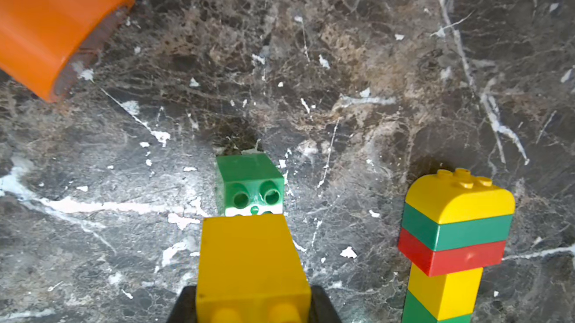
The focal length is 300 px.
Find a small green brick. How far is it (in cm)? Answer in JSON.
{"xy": [251, 183], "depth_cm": 14.8}
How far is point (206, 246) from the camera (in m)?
0.098
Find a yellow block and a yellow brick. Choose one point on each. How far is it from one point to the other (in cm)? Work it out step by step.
Yellow block: at (444, 293), depth ~ 21.1 cm
Yellow brick: at (254, 292), depth ~ 8.0 cm
Difference in the image plane ~ 15.4 cm
Depth difference = 21.1 - 8.0 = 13.1 cm
Distance = sqrt(difference in the image plane**2 + depth difference**2) = sqrt(15.4**2 + 13.1**2) = 20.2 cm
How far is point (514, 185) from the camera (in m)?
0.244
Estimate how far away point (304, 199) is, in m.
0.203
